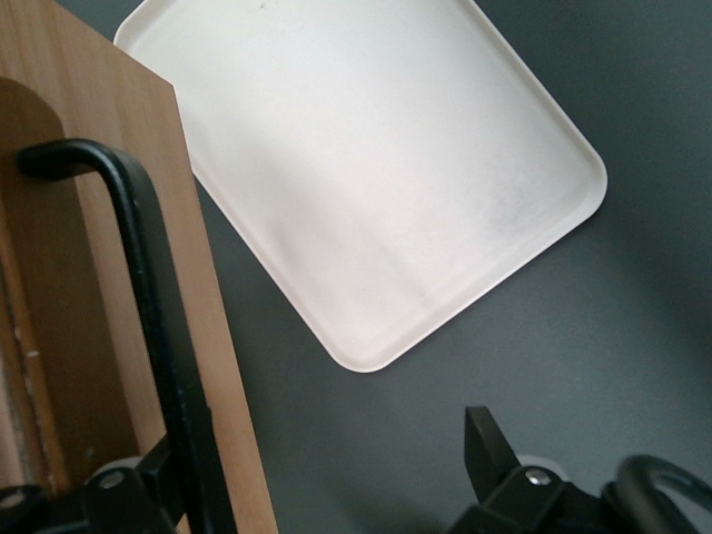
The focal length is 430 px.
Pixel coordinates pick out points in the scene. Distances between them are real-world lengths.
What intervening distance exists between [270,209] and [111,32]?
223 millimetres

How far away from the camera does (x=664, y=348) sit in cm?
34.2

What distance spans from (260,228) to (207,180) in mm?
66

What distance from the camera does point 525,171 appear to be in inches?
13.69

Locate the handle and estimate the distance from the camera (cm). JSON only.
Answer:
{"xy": [156, 334], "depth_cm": 11.3}

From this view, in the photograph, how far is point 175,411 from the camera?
11.4 centimetres

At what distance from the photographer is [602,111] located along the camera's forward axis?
13.27 inches

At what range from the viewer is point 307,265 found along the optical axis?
0.378 meters

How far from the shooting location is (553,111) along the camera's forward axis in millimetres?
339

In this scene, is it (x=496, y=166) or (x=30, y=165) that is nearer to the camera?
(x=30, y=165)

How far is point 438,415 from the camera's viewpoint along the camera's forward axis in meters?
0.372

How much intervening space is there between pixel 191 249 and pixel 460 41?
0.277 metres

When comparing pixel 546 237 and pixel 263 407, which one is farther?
pixel 263 407

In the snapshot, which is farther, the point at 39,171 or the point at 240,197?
the point at 240,197

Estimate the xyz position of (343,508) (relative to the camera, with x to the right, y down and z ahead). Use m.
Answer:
(-0.017, 0.222, 0.391)

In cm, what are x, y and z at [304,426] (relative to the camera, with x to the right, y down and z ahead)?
(-5.2, 14.6, 39.1)

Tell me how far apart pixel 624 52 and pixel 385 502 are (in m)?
0.426

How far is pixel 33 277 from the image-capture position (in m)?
0.117
